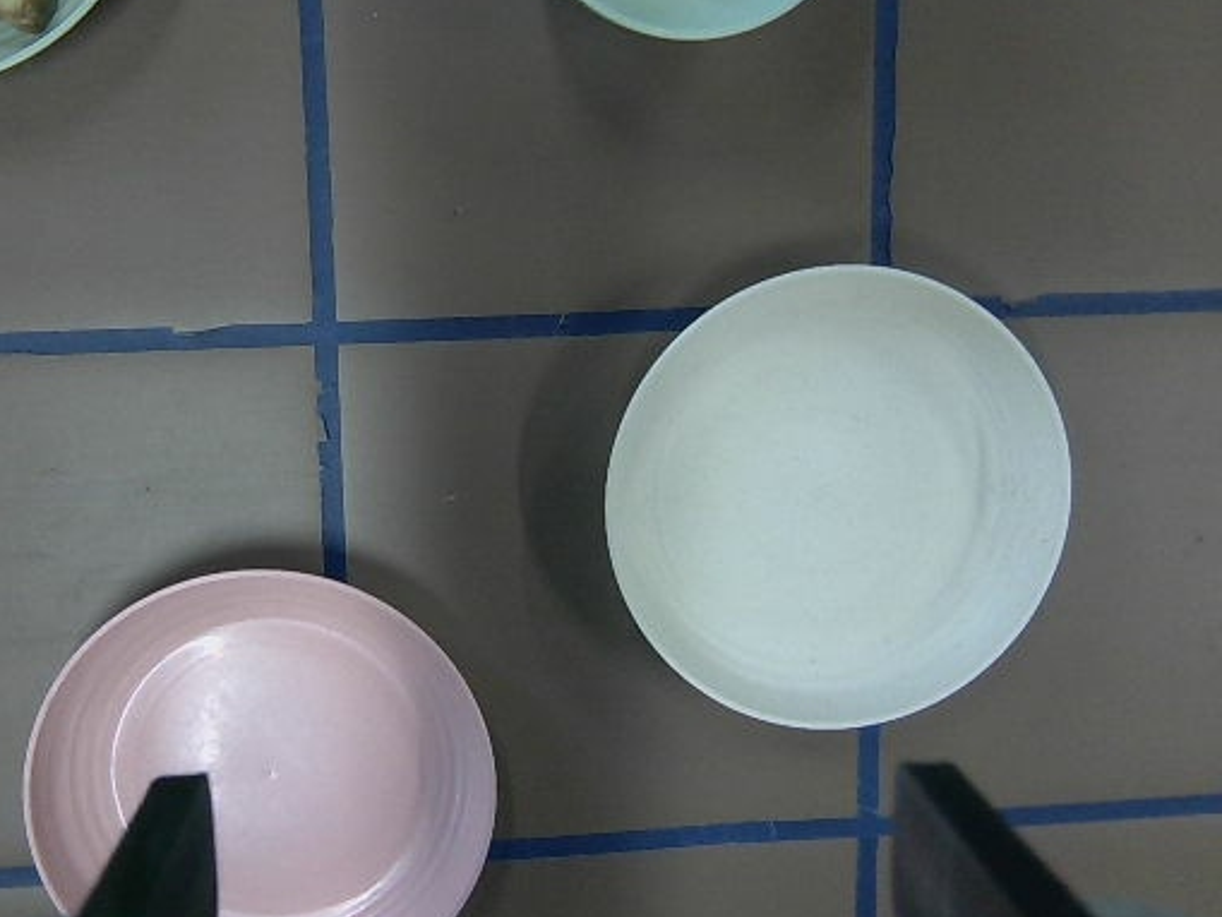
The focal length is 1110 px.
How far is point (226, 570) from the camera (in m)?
0.496
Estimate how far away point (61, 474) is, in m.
0.486
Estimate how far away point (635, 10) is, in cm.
44.7
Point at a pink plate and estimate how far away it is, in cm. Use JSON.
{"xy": [334, 728], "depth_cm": 50.5}
